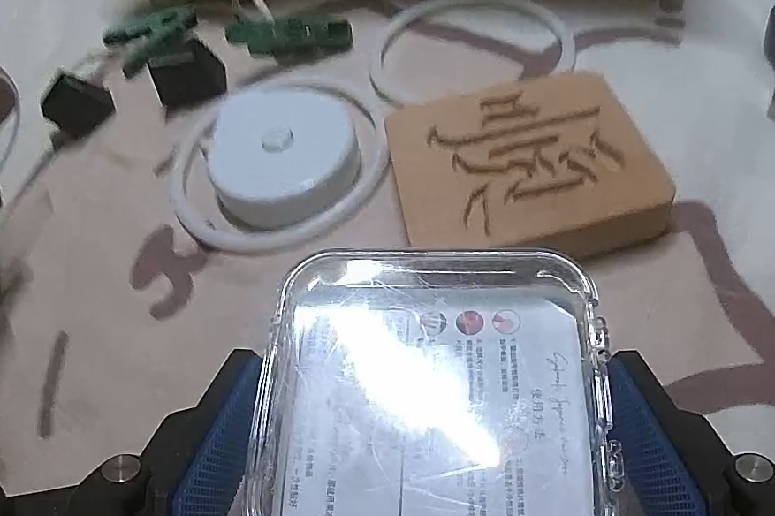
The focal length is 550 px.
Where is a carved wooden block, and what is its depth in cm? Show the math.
Position in the image: (547, 161)
Edge pixels: (400, 199), (650, 149)
Size in pixels = sqrt((650 - 400)^2 + (199 - 149)^2) = 255 px
Real size ≈ 7.3 cm
Depth = focal length * real size / size in pixels = 550 * 7.3 / 255 = 15.7 cm
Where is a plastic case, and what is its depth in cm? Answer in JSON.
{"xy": [429, 432], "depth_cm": 10.5}
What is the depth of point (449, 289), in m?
0.12
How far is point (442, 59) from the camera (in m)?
0.21
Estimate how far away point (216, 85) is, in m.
0.21
